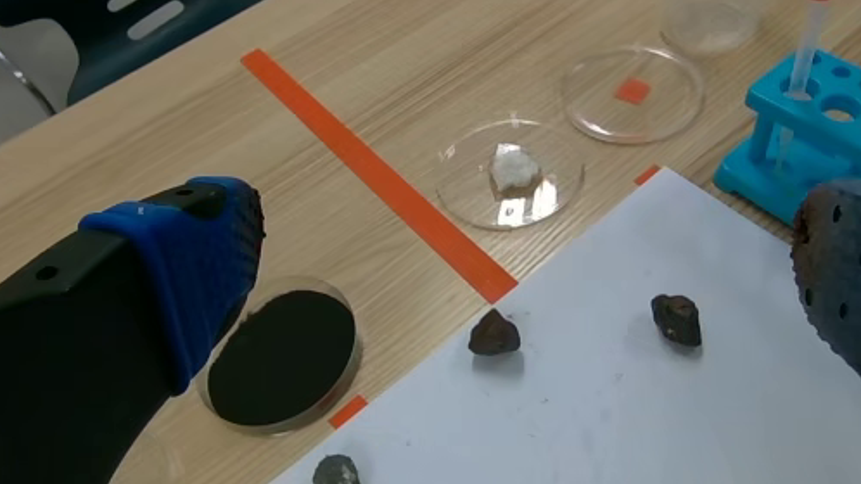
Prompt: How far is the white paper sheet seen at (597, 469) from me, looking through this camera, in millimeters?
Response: Roughly 299 mm.

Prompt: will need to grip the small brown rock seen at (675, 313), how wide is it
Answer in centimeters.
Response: Close to 2.0 cm.

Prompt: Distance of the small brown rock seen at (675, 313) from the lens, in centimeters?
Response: Roughly 32.1 cm.

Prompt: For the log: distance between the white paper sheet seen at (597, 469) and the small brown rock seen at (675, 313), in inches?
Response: approx 3.2 in

